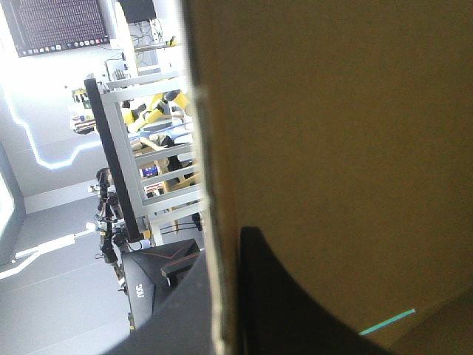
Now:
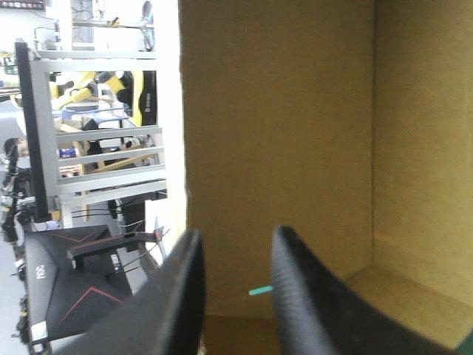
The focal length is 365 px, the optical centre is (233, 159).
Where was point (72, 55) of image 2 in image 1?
[138, 81]
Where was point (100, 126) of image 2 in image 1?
[175, 141]
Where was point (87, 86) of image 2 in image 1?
[157, 107]
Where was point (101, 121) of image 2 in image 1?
[176, 137]
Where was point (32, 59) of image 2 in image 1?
[102, 92]
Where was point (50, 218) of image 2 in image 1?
[142, 237]
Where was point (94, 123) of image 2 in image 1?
[170, 140]
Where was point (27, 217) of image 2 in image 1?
[122, 239]
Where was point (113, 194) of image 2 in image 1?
[196, 208]
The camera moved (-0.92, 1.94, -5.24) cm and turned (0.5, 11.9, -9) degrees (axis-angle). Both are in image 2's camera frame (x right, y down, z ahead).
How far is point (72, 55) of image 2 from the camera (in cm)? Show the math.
Match in image 1: (138, 81)
Lens distortion: small
Corrected for the turn = (138, 81) rotated by (-0.5, -11.9, 9) degrees = (66, 57)
Parallax in x = 66 - 72 = -6 px, too small to triangulate
Estimated depth ~ 188.5 cm
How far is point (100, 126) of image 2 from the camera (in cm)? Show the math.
Match in image 1: (175, 141)
Lens distortion: small
Corrected for the turn = (175, 141) rotated by (-0.5, -11.9, 9) degrees = (97, 128)
Parallax in x = 97 - 100 = -3 px, too small to triangulate
Estimated depth ~ 307.2 cm
